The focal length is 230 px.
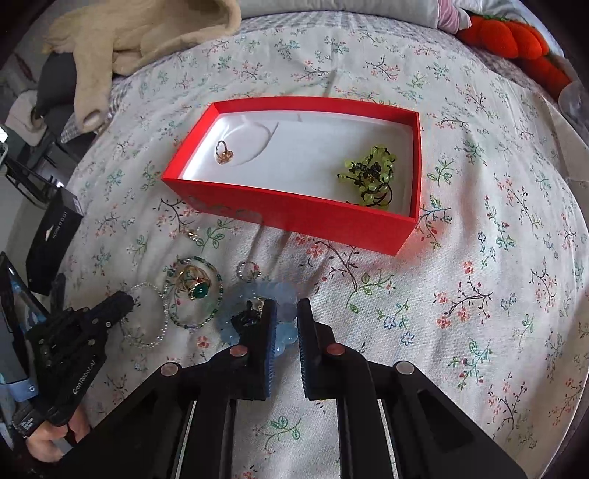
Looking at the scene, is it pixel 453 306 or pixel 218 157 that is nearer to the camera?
pixel 453 306

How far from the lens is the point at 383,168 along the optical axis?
0.122 metres

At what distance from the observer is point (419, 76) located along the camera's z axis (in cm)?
22.6

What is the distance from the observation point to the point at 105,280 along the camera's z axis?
191 millimetres

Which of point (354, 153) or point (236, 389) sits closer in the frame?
point (236, 389)

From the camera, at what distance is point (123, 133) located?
30.1 centimetres

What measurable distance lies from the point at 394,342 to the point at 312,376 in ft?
0.292

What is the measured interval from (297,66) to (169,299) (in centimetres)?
36.9

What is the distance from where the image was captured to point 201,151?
0.577 feet

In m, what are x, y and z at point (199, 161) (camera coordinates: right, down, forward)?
(-0.076, -0.075, 0.175)

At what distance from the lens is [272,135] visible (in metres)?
0.168

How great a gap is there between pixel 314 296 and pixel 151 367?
0.504 feet

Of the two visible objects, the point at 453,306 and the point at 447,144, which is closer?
the point at 453,306

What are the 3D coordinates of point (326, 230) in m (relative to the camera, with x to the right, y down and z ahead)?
(0.025, -0.012, 0.147)

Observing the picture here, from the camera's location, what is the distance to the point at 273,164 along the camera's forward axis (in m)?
0.157

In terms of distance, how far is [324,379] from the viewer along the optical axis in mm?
66

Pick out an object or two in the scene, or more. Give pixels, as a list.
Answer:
- beige plush blanket [140,33]
- small clear bead ring [248,271]
- orange plush toy [515,40]
- green beaded bracelet [191,324]
- black box [51,240]
- blue bead bracelet [279,294]

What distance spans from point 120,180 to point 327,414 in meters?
0.354
